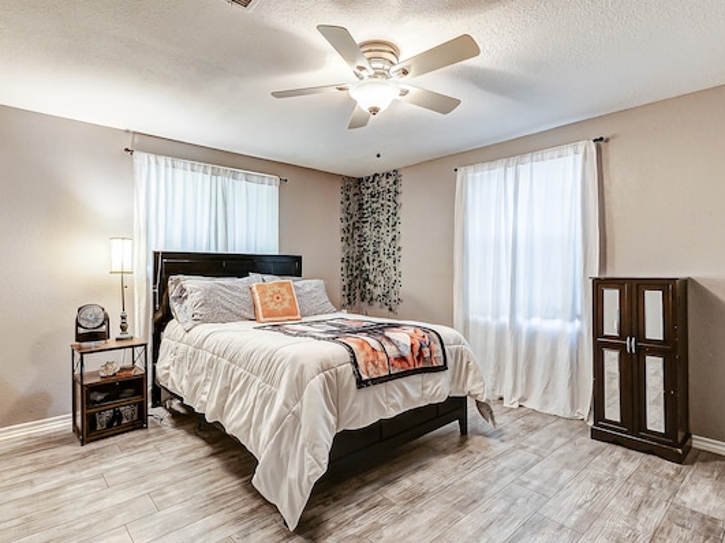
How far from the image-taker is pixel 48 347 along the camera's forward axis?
10.4ft

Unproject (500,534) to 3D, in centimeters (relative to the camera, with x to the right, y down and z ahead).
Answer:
(66, 126, 199)

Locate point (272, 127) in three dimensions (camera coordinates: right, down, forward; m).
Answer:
(-0.79, -1.26, 3.51)

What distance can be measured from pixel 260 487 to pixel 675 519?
6.92ft

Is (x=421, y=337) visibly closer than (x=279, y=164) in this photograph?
Yes

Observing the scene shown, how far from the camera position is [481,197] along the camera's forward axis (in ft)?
13.7

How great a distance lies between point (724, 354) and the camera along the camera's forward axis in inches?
115

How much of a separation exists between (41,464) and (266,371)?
172cm

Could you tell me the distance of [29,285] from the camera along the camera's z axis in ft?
10.1

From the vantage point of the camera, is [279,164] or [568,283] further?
[279,164]

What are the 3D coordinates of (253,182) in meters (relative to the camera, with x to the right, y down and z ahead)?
(-1.19, -0.97, 4.37)

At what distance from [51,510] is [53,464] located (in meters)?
0.62

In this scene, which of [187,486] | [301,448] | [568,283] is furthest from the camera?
[568,283]

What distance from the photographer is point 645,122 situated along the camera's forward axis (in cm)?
323

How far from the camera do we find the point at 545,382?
373 cm

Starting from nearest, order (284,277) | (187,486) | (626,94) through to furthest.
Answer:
(187,486)
(626,94)
(284,277)

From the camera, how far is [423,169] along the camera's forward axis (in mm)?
4794

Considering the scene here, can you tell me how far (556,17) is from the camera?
6.82 ft

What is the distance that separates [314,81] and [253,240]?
2.10 m

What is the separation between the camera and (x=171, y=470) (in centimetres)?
251

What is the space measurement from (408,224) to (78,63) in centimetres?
349

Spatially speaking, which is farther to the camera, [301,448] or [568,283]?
[568,283]

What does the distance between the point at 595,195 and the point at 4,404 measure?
491 centimetres
